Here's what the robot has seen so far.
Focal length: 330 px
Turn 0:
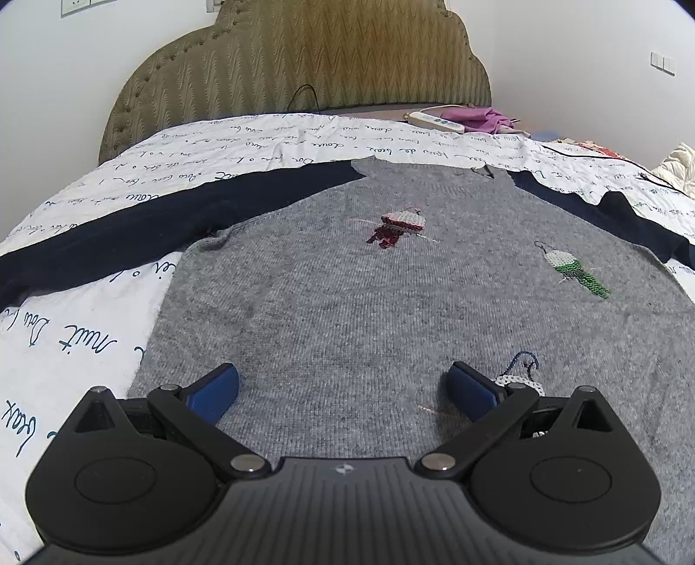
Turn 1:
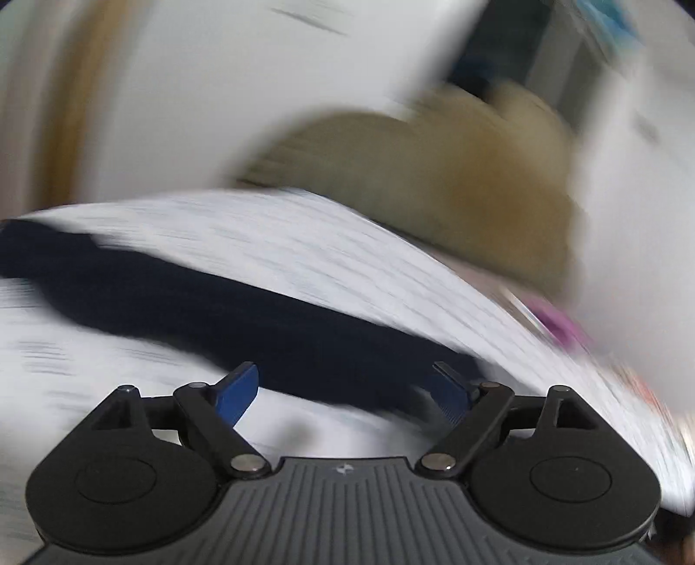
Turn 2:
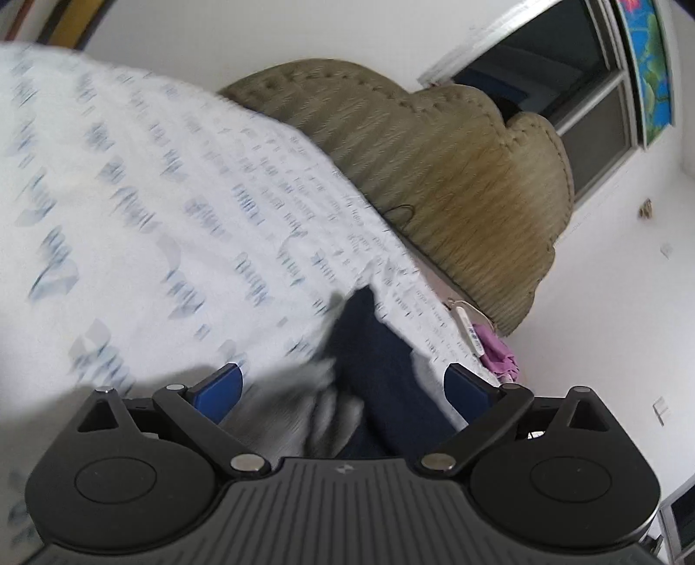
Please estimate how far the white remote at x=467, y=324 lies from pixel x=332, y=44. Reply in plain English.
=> Looks like 88.1 cm.
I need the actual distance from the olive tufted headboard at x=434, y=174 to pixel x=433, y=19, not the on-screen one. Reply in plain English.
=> approx 50.8 cm
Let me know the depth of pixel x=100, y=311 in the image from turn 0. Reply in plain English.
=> Around 15.7 cm.
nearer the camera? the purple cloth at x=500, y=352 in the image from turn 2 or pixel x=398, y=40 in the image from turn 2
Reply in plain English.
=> Pretty sure it's pixel x=398, y=40 in the image from turn 2.
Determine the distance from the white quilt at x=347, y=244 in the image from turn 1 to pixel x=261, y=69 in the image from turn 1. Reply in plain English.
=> Looks like 54.7 cm.
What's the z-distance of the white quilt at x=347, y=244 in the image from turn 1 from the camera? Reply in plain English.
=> 52.0 cm or so.
